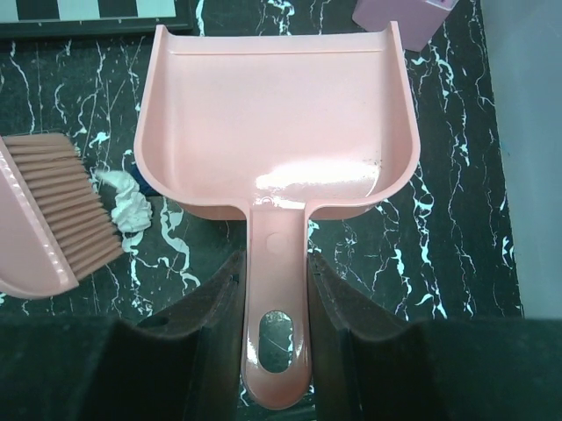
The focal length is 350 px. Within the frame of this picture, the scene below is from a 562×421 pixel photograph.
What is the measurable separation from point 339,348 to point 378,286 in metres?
0.343

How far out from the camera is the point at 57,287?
23.3 centimetres

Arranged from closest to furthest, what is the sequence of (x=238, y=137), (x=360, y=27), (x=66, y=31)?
(x=238, y=137), (x=66, y=31), (x=360, y=27)

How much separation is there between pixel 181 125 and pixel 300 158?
7.0 cm

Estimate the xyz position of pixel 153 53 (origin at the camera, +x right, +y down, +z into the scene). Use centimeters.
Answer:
(-7.2, -9.0, 19.1)

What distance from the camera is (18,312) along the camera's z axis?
0.322 m

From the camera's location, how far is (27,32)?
31.8cm

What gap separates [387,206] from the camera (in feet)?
1.283

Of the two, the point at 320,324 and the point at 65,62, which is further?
the point at 65,62

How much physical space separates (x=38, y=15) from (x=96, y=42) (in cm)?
4.9

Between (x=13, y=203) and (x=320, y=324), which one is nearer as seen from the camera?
(x=320, y=324)

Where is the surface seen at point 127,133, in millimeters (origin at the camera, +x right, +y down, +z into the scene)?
(-156, -82, 348)

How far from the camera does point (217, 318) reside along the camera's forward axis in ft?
0.251

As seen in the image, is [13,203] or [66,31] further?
[66,31]

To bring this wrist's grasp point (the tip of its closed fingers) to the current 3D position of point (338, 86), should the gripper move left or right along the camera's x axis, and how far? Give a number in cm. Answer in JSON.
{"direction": "right", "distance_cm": 3.5}

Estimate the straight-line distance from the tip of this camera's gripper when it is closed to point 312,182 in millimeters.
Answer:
58

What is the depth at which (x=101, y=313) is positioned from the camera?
1.096 feet

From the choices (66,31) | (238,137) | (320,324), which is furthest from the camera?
(66,31)

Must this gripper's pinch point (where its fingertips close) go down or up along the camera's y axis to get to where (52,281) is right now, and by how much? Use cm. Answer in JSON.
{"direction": "down", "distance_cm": 2.6}

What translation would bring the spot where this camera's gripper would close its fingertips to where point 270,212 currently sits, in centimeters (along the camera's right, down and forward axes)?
(-0.4, -2.0, 0.2)

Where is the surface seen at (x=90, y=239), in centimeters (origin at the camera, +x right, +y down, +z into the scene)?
(-15.3, 2.0, 27.2)

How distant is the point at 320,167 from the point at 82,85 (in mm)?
288

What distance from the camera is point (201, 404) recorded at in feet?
0.209

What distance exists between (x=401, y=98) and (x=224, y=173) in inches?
4.05

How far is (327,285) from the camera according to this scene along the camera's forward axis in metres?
0.102

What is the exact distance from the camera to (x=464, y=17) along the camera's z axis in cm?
42.3
